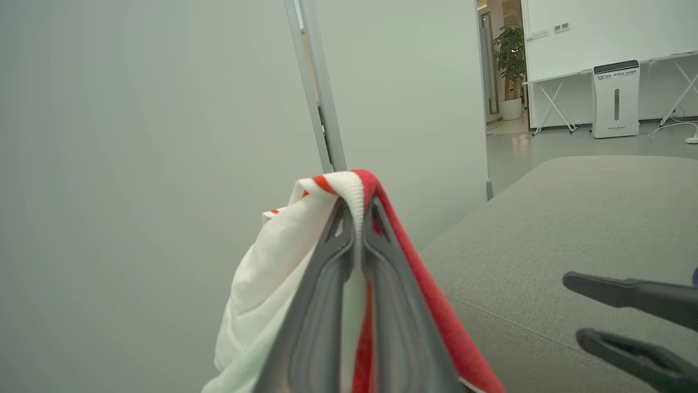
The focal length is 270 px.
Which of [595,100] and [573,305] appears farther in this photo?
[595,100]

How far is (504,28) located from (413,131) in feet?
16.193

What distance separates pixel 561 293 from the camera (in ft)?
1.384

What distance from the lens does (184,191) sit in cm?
53.2

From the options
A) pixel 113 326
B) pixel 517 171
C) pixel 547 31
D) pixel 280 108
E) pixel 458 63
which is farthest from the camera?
pixel 547 31

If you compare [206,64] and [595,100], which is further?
[595,100]

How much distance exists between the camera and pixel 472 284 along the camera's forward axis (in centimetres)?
50.5

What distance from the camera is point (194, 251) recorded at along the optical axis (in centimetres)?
55.1

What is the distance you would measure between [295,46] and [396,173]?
51.1 centimetres

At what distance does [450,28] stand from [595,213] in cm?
87.5

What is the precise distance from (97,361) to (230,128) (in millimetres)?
504

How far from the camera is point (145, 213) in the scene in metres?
0.491

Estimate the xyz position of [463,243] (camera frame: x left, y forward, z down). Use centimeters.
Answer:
(-26.8, 62.4, 13.0)

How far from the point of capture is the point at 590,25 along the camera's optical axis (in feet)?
9.209

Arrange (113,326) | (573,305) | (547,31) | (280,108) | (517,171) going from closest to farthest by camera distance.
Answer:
(573,305), (113,326), (280,108), (517,171), (547,31)

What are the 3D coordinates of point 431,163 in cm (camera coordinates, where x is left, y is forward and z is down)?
(-32.6, 106.7, -9.9)

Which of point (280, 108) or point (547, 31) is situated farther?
point (547, 31)

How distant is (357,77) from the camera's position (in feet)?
2.618

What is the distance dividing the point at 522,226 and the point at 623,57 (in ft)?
11.771

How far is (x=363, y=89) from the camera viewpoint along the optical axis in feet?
2.687

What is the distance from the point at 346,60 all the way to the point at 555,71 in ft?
12.093

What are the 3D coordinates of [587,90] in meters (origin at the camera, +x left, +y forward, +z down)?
(-2.879, 3.111, -1.179)

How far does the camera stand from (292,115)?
67.7 centimetres
